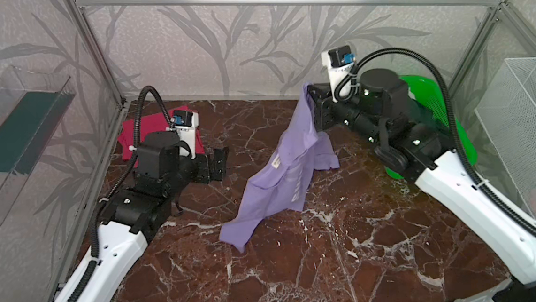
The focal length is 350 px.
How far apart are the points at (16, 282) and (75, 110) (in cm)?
46.8
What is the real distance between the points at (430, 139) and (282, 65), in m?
0.74
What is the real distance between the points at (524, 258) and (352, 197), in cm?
58.1
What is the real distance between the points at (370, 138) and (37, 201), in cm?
81.5
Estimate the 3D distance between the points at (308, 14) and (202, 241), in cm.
71.6
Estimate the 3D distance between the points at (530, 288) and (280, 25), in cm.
87.1
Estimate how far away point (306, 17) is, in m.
1.05
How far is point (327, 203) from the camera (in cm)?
97.6
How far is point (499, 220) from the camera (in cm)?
43.9
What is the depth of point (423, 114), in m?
1.04
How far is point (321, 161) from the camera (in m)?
1.05
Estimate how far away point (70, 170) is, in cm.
99.8
